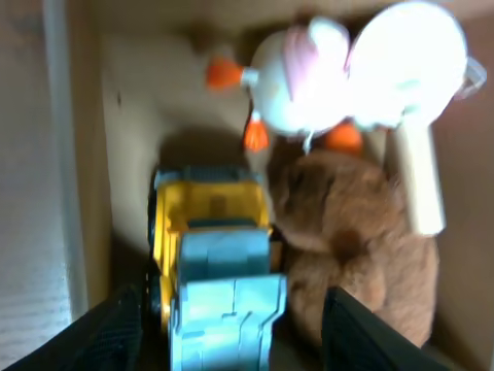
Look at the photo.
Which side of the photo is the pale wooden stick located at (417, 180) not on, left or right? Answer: left
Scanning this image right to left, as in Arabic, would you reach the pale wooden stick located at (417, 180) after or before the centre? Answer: before
